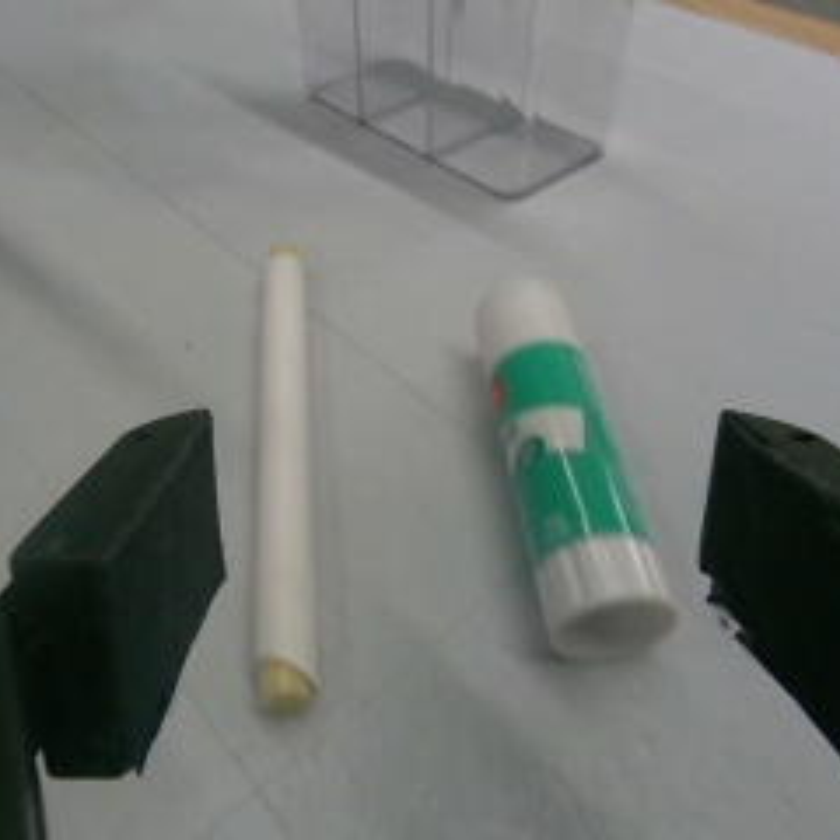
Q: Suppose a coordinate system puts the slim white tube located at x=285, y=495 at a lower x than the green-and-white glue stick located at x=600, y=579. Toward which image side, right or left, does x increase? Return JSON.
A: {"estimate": "right"}
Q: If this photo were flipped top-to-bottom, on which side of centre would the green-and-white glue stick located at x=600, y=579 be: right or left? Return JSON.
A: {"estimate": "right"}
